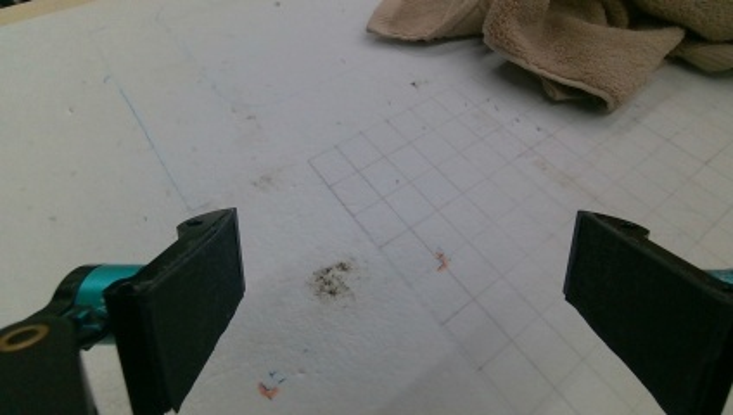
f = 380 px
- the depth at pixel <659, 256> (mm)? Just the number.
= 72
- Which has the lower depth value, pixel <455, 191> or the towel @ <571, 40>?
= pixel <455, 191>
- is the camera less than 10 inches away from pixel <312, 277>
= Yes
